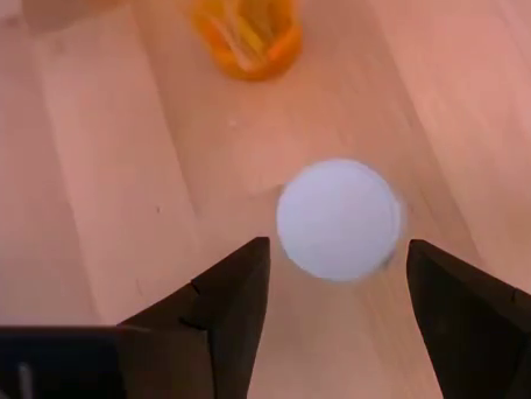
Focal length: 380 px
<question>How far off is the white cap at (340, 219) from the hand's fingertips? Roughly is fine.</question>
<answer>around 3 centimetres</answer>
